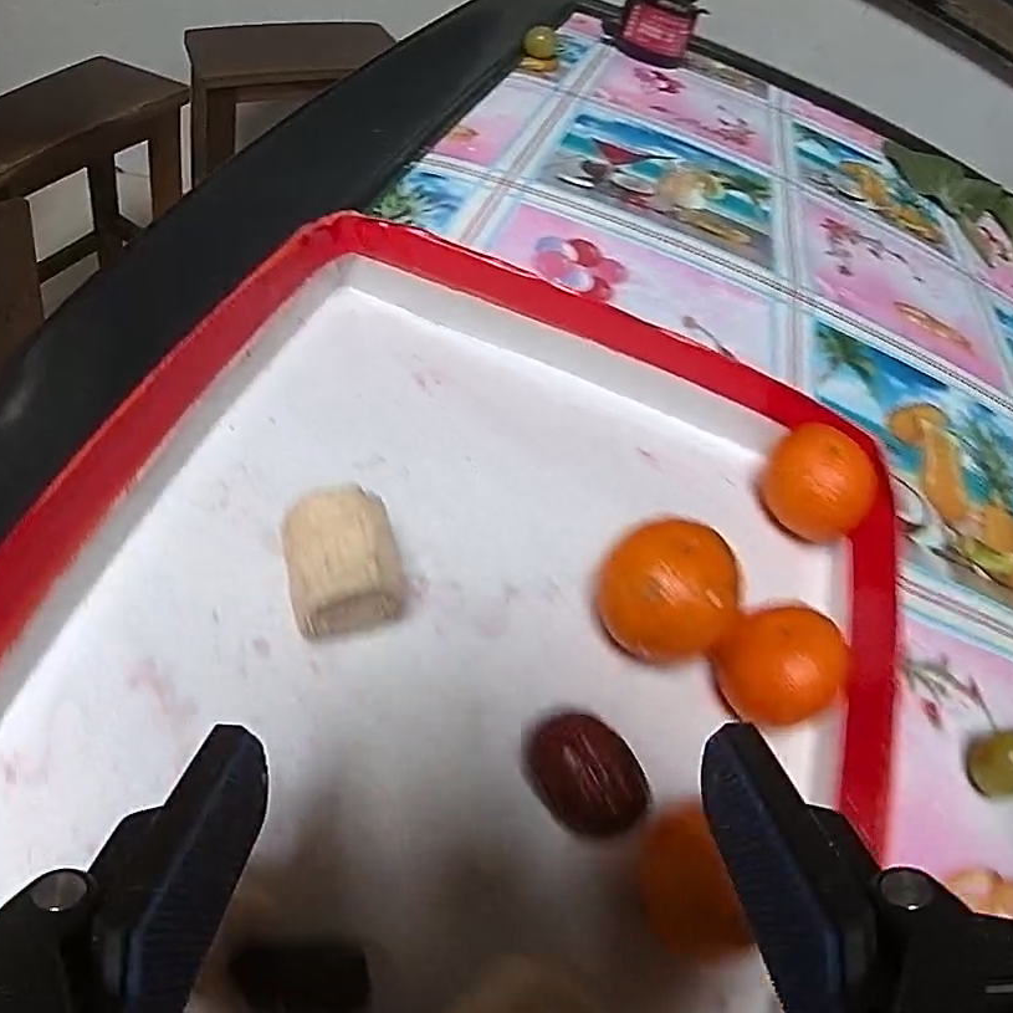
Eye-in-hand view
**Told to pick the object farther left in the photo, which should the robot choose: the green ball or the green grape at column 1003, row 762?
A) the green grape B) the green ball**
B)

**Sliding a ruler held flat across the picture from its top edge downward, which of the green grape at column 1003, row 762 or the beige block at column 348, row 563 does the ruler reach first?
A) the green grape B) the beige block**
B)

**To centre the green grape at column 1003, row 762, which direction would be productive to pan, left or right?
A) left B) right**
B)

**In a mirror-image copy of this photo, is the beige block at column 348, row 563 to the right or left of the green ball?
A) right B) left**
A)

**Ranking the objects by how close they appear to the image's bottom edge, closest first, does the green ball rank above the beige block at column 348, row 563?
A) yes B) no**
B)

